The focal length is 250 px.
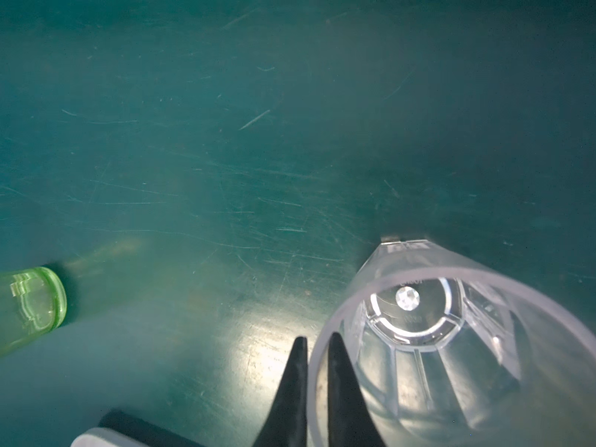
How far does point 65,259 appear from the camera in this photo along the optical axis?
245 mm

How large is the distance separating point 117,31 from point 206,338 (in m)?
0.240

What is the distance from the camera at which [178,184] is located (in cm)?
19.8

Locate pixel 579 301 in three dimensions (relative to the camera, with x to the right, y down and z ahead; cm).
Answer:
(15.0, 3.9, 12.9)

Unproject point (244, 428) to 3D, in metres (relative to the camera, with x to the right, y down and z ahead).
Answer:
(-0.040, 0.147, 0.202)

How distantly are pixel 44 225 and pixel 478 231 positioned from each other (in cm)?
36.1

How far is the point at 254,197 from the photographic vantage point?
0.591 feet

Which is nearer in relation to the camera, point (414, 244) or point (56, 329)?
point (414, 244)

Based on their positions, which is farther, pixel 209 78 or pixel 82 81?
pixel 82 81

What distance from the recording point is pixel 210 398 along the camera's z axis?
0.686 ft

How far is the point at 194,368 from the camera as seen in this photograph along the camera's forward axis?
211mm

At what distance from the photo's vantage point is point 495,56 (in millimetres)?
128

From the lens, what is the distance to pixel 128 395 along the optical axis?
236mm

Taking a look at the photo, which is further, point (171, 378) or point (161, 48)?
point (171, 378)

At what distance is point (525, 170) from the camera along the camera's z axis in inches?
5.12

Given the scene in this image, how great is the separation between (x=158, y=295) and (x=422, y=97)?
0.238 m

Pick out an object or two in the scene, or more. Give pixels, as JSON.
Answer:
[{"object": "short clear faceted glass", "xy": [453, 349]}]

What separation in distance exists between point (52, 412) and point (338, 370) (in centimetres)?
35.0
